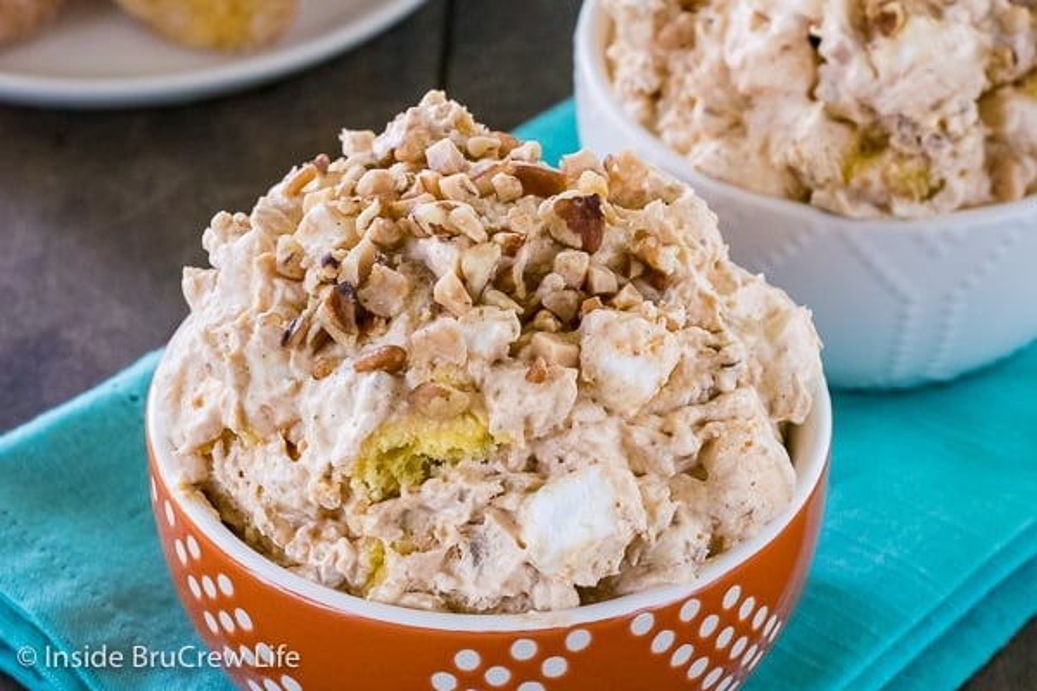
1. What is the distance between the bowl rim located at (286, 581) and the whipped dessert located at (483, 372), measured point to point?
0.047 m
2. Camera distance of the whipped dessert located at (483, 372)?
0.390 m
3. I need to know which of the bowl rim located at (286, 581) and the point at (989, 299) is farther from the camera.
the point at (989, 299)
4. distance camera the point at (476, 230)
0.402 m
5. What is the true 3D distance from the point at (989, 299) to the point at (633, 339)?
0.138 m
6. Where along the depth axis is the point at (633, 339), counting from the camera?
0.390 m
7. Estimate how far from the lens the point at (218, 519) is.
0.402 m
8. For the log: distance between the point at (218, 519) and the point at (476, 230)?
0.066 m
